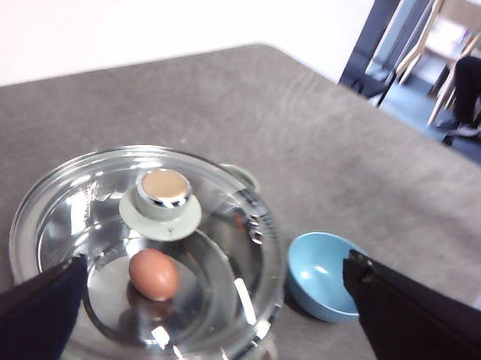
Q: Robot gripper question: is the egg more than 11 centimeters from the fingertips in a straight line?
Options: Yes | No
A: Yes
Q: If the gripper stays perfectly still, does the lid have to move to the right to line up with it?
Options: Yes | No
A: Yes
Q: In the image, does the lid appear up or down from the egg?
Options: down | up
A: up
